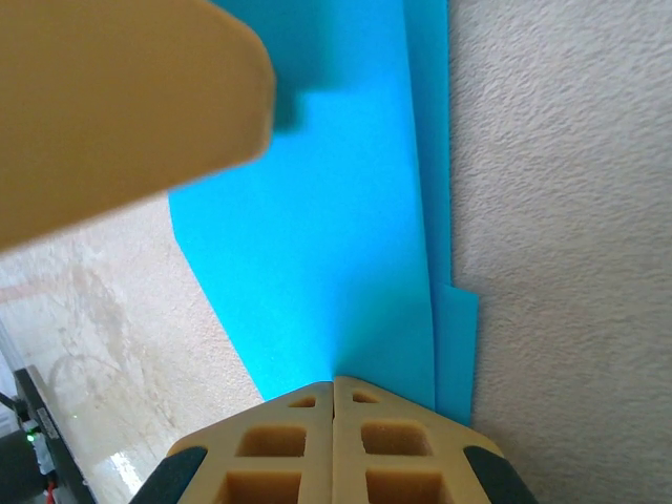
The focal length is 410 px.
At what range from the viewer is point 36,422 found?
394mm

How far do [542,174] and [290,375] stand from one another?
74mm

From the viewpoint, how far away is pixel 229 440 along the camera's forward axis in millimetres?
66

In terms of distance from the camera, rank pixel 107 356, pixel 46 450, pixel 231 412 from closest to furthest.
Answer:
pixel 231 412
pixel 107 356
pixel 46 450

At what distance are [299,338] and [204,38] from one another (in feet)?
0.23

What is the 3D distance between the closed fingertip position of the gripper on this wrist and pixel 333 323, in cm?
1.9

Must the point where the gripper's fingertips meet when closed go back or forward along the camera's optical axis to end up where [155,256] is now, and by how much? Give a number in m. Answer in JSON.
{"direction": "forward", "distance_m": 0.056}

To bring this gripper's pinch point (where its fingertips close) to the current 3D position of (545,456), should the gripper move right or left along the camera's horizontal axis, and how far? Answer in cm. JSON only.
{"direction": "right", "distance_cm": 3.3}

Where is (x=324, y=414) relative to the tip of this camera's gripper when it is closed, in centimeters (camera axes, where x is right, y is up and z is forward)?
(-0.2, 0.4, -1.9)

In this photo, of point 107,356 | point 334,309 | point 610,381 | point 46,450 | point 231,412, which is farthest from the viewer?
point 46,450

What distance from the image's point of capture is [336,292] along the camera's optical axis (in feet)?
0.28

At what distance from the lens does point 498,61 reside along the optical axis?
5.8cm

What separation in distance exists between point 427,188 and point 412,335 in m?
0.03

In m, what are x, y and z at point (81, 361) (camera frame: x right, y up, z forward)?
(-0.161, -0.072, 0.262)

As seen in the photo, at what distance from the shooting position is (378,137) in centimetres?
6.9

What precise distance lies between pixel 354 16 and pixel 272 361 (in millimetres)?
81

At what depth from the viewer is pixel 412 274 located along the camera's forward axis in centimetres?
7.1

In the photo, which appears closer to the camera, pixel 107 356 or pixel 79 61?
pixel 79 61

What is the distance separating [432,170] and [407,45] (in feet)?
0.06

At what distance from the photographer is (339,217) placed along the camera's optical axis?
0.08 m

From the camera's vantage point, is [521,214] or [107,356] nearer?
[521,214]

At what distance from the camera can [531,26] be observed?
5.4 cm

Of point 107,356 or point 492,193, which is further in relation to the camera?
point 107,356

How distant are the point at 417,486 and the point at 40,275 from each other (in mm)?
323

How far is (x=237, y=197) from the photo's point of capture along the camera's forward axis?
10.0 centimetres

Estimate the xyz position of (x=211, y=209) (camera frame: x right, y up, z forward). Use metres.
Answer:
(-0.032, 0.011, 0.110)

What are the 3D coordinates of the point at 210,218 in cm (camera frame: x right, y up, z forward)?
(-3.3, 0.8, 11.2)
